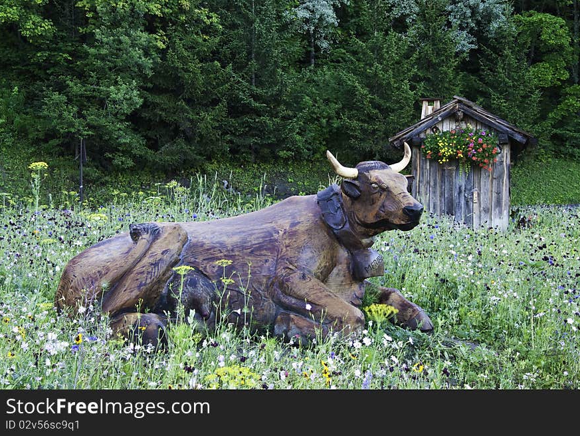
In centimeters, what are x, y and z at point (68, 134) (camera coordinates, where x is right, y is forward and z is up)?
(-782, 1942, 293)

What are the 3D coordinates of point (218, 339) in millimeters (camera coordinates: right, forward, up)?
(-486, 3724, -824)

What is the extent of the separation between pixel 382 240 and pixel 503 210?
7.07 meters

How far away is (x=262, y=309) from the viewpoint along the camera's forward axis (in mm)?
4211

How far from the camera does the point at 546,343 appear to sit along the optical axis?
438 cm

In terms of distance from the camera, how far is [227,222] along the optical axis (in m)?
4.54

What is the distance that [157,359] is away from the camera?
3.42m

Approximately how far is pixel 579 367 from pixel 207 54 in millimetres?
19645

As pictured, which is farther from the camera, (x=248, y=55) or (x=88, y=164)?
(x=248, y=55)

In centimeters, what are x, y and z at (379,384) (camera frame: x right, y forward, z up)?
(56, 340, -103)

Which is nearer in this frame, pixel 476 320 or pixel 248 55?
pixel 476 320

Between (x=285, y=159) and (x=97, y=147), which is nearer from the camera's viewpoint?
(x=97, y=147)

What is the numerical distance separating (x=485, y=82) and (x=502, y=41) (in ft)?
6.89

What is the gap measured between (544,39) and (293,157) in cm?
1529

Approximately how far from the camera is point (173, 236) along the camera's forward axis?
4.20 metres

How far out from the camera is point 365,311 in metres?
4.77

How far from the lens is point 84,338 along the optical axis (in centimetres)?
316

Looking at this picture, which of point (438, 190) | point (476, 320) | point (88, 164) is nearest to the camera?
point (476, 320)

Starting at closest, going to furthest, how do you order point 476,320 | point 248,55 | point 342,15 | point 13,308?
1. point 13,308
2. point 476,320
3. point 248,55
4. point 342,15

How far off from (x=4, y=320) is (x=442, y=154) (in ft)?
36.5

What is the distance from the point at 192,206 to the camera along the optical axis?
29.8 feet

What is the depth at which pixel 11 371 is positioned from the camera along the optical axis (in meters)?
3.04
